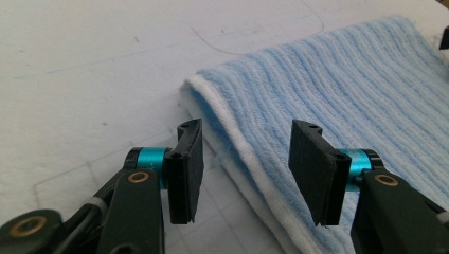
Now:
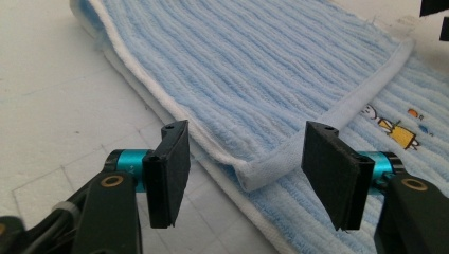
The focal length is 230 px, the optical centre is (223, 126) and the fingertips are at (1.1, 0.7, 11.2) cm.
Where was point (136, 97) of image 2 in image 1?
[169, 92]
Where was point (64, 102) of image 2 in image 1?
[90, 86]
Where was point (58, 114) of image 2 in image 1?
[85, 100]
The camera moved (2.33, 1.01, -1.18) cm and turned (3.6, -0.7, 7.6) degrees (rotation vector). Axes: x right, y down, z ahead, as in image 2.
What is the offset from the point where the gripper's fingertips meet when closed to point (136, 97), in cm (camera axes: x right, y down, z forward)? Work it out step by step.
Same point in image 1: (169, 92)
Lens distortion: small
With the camera's turn undone = (169, 92) rotated by (-3.6, 0.7, -7.6) degrees = (169, 114)
Parallax in x = 169 - 136 = 33 px
Pixels from centre = 169 - 223 = -54 px
Depth = (focal length * move right - pixels from centre * move ahead) / parallax = (230 * 2.33 - (-54) * (-1.18)) / 33 = (535.9 - 63.72) / 33 = 472.18 / 33 = 14.3 cm
Right of the camera = (x - centre x) * depth / focal length = (136 - 223) * 14.3 / 230 = -5.4 cm
Down from the camera = (y - centre y) * depth / focal length = (97 - 126) * 14.3 / 230 = -1.8 cm
Offset = (right, down, depth) - fingertips = (-5.4, -1.8, 14.3) - (1.1, 0.7, 11.2) = (-6.5, -2.5, 3.1) cm
Between the fingers? no
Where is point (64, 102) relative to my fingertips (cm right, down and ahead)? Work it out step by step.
Same point in image 1: (90, 86)
Lens distortion: small
With the camera's turn undone = (90, 86) rotated by (-3.6, 0.7, -7.6) degrees = (91, 118)
Parallax in x = 91 - 64 = 27 px
Pixels from centre = 91 - 223 = -132 px
Depth = (focal length * move right - pixels from centre * move ahead) / parallax = (230 * 2.33 - (-132) * (-1.18)) / 27 = (535.9 - 155.76) / 27 = 380.14 / 27 = 14.1 cm
Right of the camera ≈ -9.9 cm
Down from the camera ≈ -1.5 cm
Offset = (right, down, depth) - fingertips = (-9.9, -1.5, 14.1) - (1.1, 0.7, 11.2) = (-11.0, -2.2, 2.9) cm
Between the fingers? no
